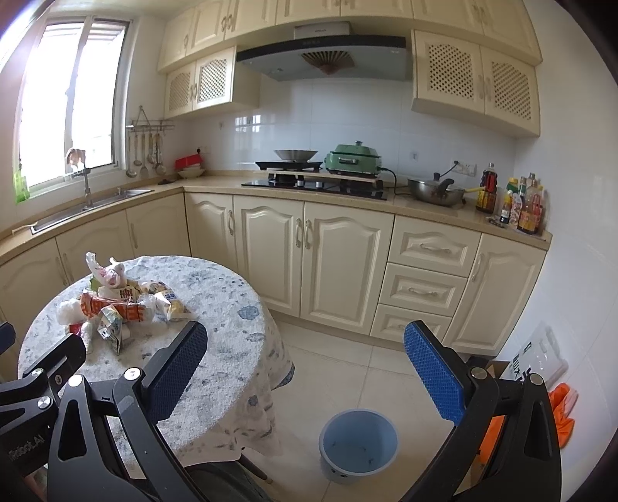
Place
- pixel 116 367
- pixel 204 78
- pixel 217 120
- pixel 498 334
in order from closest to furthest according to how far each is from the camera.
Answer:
pixel 116 367, pixel 498 334, pixel 204 78, pixel 217 120

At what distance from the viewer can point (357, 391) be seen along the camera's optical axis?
95.0 cm

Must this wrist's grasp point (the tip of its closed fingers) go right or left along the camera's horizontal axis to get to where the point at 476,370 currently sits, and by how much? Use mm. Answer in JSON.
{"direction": "right", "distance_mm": 62}

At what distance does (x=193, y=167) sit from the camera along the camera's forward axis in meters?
1.723

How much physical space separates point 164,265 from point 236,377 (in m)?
0.400

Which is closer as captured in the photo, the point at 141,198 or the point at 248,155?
the point at 141,198

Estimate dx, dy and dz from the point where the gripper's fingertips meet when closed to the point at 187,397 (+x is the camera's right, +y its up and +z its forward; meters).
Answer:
(-0.145, -0.141, 0.101)

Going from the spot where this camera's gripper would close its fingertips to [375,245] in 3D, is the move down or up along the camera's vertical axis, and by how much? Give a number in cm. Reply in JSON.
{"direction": "up", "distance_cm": 7.2}

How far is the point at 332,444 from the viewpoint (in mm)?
677

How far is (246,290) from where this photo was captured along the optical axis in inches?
18.25

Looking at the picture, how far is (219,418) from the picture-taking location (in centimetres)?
21.3

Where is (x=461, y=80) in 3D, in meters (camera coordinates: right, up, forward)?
(0.771, 0.845, 0.737)

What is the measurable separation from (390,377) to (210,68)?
2.200 metres

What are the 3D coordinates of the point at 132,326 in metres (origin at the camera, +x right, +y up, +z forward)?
(-0.300, -0.129, 0.326)

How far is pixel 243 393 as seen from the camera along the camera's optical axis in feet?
0.832

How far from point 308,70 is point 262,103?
44.6 cm

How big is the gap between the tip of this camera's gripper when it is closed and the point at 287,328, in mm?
1290

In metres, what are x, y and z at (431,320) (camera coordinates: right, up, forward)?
(0.630, -0.330, 1.023)

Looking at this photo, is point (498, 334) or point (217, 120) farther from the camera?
point (217, 120)

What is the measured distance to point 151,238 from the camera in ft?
3.839

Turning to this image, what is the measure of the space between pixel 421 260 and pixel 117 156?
2.122 m

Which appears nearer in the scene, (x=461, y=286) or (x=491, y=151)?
(x=461, y=286)

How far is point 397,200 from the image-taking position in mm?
1013

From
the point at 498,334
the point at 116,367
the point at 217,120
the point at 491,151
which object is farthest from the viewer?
the point at 217,120

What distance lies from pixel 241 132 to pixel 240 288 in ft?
5.093

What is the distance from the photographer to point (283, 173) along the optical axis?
1.207 meters

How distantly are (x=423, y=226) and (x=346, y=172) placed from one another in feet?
1.403
